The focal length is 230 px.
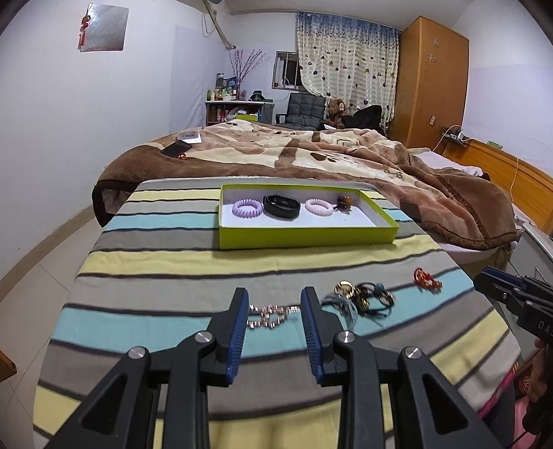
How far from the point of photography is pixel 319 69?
87.62 inches

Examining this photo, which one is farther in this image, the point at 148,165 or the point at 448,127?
the point at 448,127

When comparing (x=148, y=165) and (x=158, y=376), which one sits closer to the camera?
(x=158, y=376)

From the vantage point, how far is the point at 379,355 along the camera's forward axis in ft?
0.223

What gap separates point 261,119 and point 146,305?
252.0 cm

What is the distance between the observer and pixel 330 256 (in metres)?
0.296

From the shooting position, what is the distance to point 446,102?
4.576ft

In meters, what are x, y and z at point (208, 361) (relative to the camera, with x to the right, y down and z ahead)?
(-0.024, 0.048, 0.066)

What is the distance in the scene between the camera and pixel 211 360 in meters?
0.067

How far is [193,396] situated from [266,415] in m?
0.114

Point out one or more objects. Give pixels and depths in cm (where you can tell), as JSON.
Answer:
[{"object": "black wristband", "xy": [281, 205]}, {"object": "wardrobe", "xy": [431, 83], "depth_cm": 136.9}, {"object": "brown blanket", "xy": [313, 152], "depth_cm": 101.4}, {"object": "bead bracelet", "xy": [271, 316]}, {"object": "striped cloth", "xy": [159, 266], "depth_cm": 24.3}, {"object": "phone", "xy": [177, 148], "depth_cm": 87.1}]

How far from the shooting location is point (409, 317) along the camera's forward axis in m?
0.210

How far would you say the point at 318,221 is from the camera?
373 mm

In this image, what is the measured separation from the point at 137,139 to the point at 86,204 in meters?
0.678

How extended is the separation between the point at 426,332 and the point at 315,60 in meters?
2.921

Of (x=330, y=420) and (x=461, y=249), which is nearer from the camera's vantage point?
(x=330, y=420)

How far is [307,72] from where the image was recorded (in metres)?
2.251

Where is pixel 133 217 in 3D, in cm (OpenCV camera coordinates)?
(-24.2, -1.5, 32.7)
